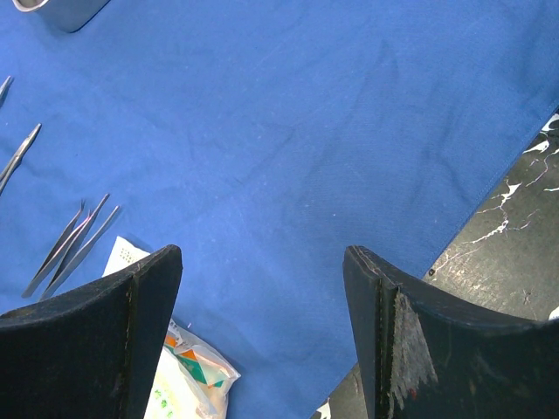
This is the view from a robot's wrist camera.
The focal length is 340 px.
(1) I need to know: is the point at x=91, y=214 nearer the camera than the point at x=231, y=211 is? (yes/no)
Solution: no
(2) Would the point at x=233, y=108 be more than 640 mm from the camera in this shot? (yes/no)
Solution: no
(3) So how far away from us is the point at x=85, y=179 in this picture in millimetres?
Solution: ~338 mm
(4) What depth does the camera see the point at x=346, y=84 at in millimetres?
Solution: ~269 mm
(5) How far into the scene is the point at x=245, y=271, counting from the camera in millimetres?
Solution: ~274 mm
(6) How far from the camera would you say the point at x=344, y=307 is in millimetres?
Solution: ~248 mm
